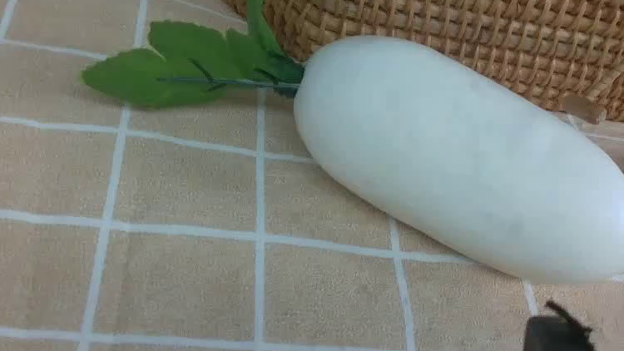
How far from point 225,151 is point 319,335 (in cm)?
8.3

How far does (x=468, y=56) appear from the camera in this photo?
0.997ft

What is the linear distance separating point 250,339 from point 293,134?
98 millimetres

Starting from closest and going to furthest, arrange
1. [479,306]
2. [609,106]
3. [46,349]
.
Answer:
[46,349] → [479,306] → [609,106]

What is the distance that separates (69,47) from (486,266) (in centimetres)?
18.2

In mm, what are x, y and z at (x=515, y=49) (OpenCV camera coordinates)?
(82, -51, 301)

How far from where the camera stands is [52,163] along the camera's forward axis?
0.848ft

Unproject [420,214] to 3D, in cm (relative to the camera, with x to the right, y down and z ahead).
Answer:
(3.8, 1.4, 26.4)

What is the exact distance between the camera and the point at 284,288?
24.7cm

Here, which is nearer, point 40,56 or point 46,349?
point 46,349

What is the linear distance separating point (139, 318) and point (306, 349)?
2.01 inches

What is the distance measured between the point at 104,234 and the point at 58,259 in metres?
0.02

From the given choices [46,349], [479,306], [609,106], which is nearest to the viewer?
[46,349]

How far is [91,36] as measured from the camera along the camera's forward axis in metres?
0.31

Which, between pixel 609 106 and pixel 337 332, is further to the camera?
pixel 609 106

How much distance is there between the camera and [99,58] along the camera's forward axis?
0.30 m

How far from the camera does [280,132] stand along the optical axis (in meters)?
0.30

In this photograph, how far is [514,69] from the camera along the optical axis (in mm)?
310

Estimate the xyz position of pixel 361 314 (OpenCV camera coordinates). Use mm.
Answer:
(16, 46, 247)

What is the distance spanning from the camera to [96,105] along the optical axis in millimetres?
283

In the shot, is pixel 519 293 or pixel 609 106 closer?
pixel 519 293

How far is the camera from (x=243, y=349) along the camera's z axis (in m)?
0.23

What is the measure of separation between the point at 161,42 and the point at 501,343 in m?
0.18
